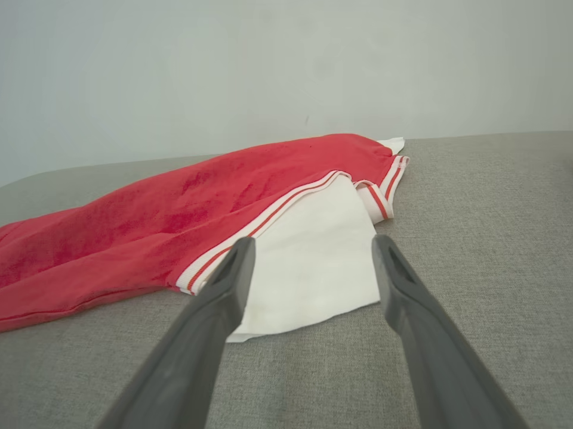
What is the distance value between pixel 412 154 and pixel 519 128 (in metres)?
0.333

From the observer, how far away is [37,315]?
0.742 ft

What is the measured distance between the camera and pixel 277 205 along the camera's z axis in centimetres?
24.2

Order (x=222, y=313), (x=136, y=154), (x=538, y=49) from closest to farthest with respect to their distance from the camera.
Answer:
(x=222, y=313)
(x=538, y=49)
(x=136, y=154)

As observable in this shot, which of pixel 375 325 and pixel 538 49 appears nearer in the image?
pixel 375 325

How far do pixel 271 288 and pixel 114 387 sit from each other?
10.8cm

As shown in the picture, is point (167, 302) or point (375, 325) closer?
point (375, 325)

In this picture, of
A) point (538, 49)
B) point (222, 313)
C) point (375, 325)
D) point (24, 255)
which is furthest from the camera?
point (538, 49)

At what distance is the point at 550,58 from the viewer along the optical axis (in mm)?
442

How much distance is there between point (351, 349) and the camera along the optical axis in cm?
16.0

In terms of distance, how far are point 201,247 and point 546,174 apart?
0.327 meters

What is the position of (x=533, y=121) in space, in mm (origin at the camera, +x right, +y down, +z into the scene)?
(456, -176, 492)

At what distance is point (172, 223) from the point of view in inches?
10.69

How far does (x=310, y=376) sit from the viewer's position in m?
0.154

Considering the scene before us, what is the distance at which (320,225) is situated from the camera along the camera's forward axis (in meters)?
0.219

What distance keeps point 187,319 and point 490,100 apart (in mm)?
624

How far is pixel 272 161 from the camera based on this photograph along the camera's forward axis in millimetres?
321

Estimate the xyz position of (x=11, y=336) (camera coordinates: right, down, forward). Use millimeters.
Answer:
(-202, 90, 224)

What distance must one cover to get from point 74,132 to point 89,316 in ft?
2.209

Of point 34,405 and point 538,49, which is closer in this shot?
point 34,405

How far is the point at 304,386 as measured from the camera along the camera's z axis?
15.0 cm

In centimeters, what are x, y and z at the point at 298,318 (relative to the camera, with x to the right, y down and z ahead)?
(0.8, 6.5, 17.9)

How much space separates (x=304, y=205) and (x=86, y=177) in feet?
1.252
